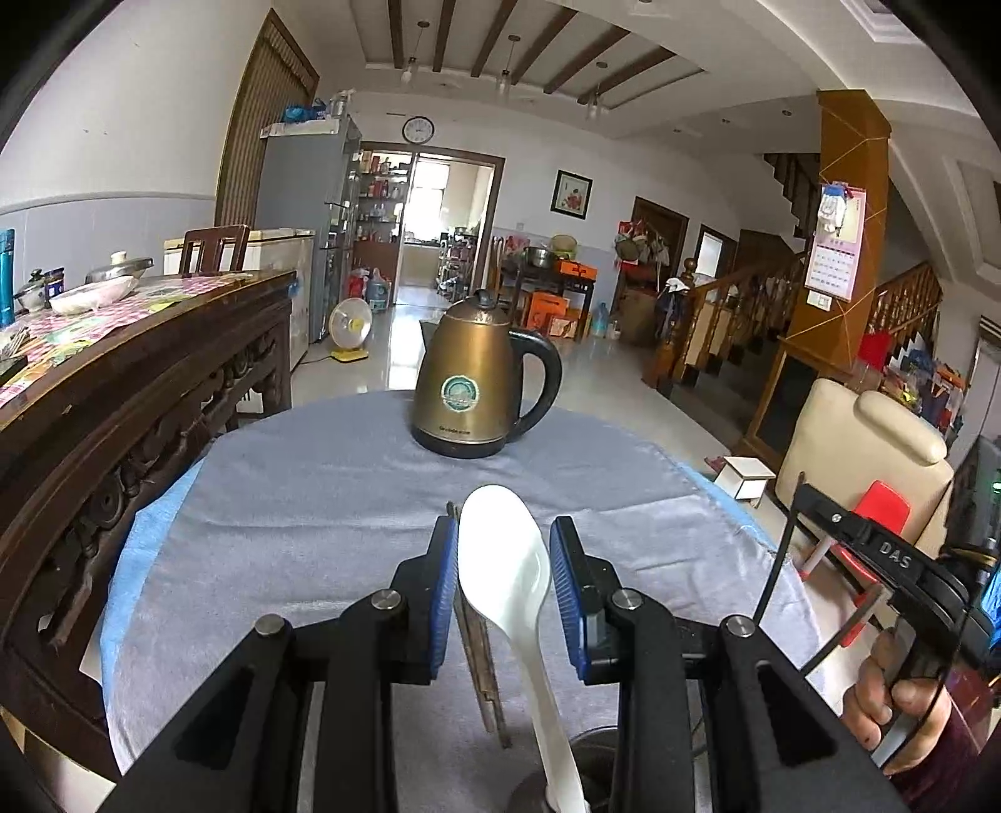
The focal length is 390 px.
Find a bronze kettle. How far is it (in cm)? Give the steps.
Position in the image: (467, 396)
Endpoints: (426, 447), (522, 330)
Apparent size = √((522 − 426)² + (447 − 330)²) = 151 px
Actual size ≈ 22.2 cm
Depth = focal length × actual size ÷ apparent size = 390 × 22.2 ÷ 151 = 57.3 cm
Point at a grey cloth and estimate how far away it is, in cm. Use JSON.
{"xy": [300, 515], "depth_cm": 39.1}
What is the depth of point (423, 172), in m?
3.91
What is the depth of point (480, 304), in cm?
52.0
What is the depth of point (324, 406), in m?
0.63
